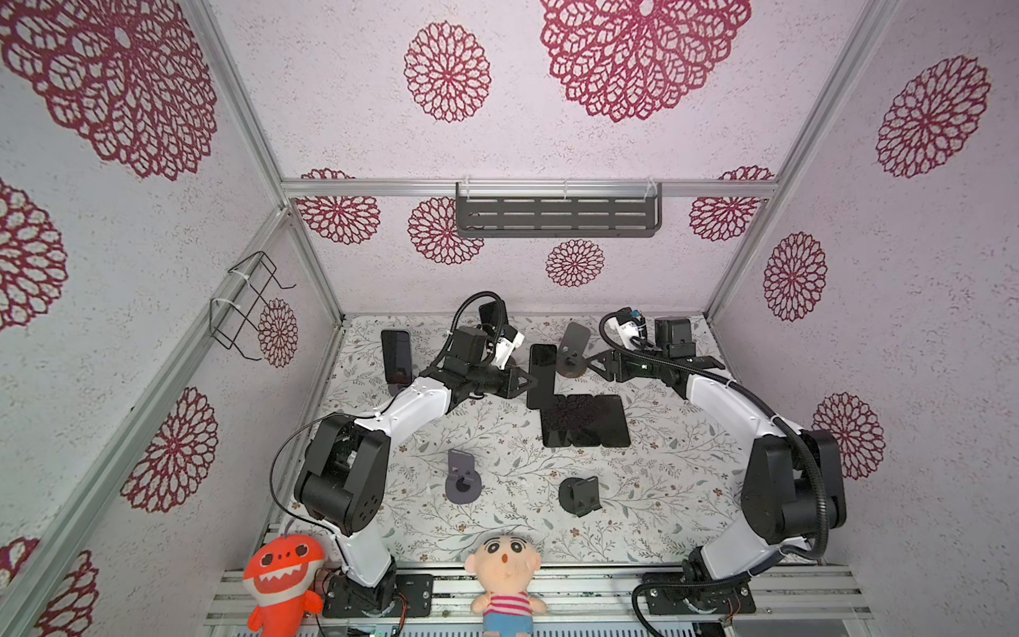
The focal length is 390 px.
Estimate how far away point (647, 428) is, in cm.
99.3
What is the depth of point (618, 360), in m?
0.785
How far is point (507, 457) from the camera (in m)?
0.942
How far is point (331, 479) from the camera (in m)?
0.489
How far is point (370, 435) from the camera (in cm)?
48.8
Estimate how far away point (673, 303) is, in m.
1.264
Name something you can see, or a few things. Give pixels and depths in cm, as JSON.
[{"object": "front right black phone", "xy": [613, 429], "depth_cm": 98.1}, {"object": "back centre-right black phone", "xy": [613, 429], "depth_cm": 98.2}, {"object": "front left grey round stand", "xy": [464, 483], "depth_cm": 84.7}]
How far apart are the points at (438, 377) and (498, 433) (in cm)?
36.0
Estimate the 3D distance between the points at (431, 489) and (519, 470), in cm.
20.5
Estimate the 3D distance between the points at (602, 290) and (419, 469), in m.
0.747
